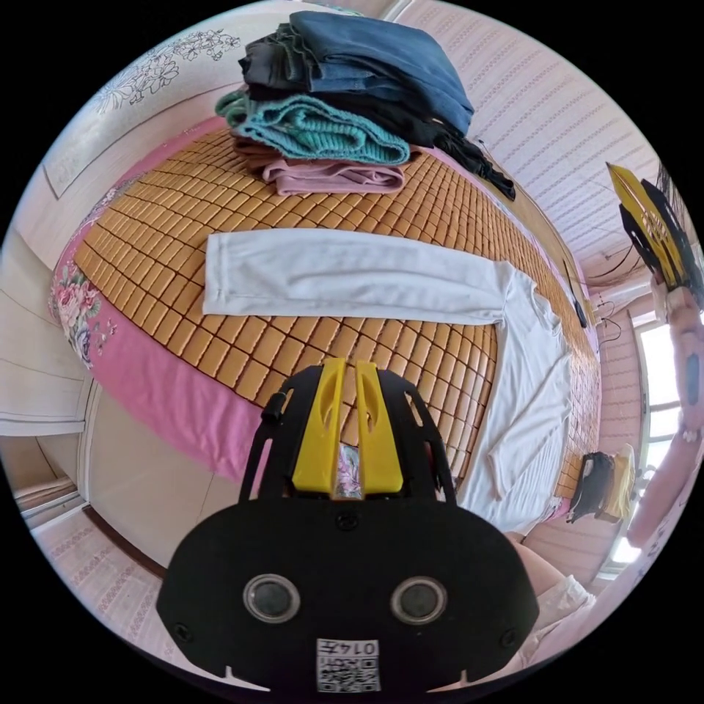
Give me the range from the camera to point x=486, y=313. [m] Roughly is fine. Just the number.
0.35
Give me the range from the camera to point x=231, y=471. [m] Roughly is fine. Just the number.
0.20
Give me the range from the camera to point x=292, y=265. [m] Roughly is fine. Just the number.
0.26
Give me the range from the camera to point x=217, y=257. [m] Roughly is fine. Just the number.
0.22
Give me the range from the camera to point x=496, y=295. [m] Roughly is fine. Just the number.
0.39
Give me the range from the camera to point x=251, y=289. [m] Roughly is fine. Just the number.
0.23
